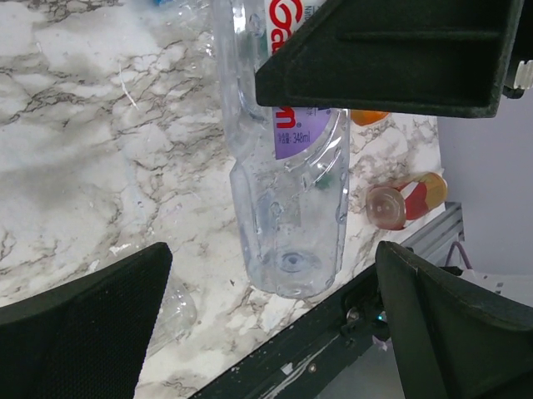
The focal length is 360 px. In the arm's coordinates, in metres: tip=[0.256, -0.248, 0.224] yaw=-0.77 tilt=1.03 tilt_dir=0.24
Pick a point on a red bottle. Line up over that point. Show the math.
Red bottle: pixel (404, 199)
Spot straight below the gripper: (111, 214)
Error right in the picture ≈ 0.366 m
Error up in the picture ≈ 0.003 m
Picture right, in the arm's axes = (cos(yaw), sin(yaw)) = (cos(-0.77), sin(-0.77)) = (0.718, -0.696)
Picture up, in the arm's axes = (-sin(yaw), cos(yaw)) = (0.696, 0.718)
Move = error right × picture right + error up × picture up = 0.366 × (0.718, -0.696) + 0.003 × (0.696, 0.718) = (0.265, -0.253) m
Goal = tip + move = (0.256, -0.248) + (0.265, -0.253) = (0.521, -0.501) m
Distance to move = √(0.265² + (-0.253)²) = 0.366 m
Lined up already (within 0.02 m)? 0.366 ≥ 0.02, so no
